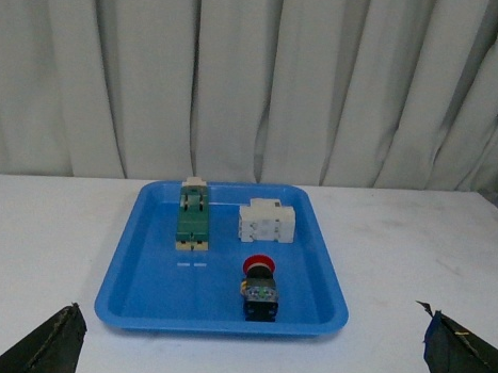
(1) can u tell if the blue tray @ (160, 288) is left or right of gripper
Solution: left
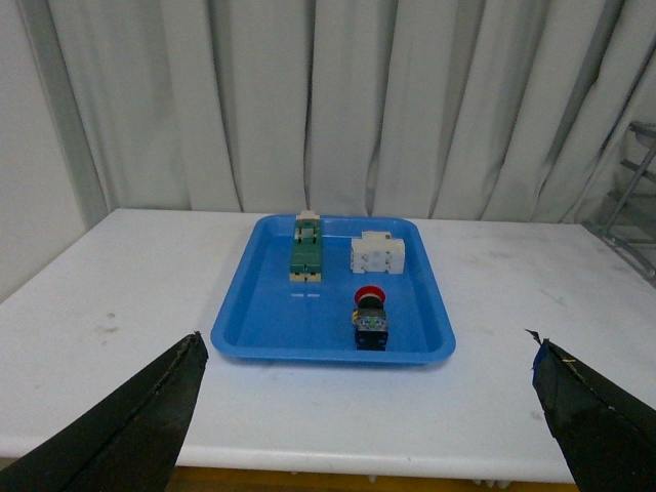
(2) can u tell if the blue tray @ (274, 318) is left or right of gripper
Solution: left
